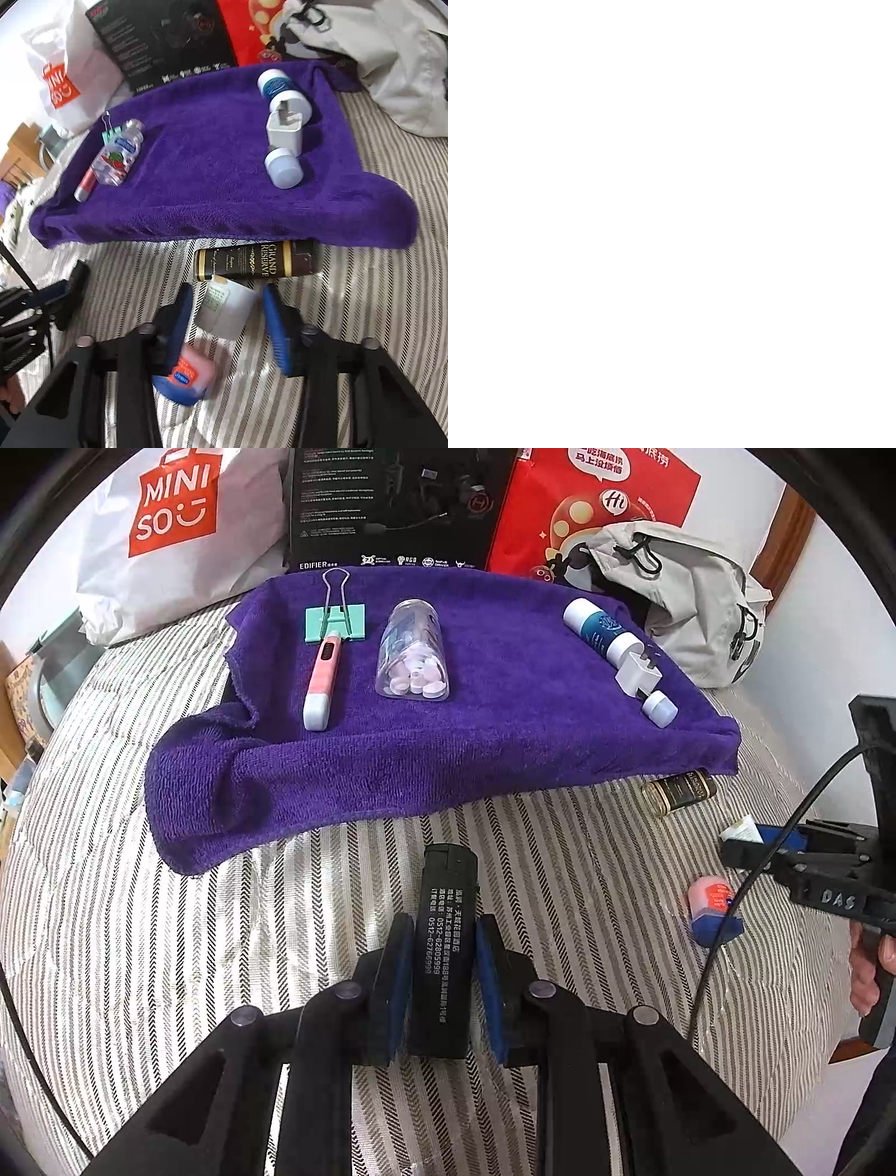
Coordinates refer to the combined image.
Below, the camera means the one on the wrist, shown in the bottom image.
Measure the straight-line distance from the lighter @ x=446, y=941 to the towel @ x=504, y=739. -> Approx. 3.2 in.
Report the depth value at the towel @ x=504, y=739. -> Approx. 5.3 in.
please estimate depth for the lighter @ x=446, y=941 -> Approx. 4.5 in.
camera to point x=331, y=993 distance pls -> Approx. 3.0 in.
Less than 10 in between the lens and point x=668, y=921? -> Yes.
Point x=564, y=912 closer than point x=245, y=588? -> Yes.
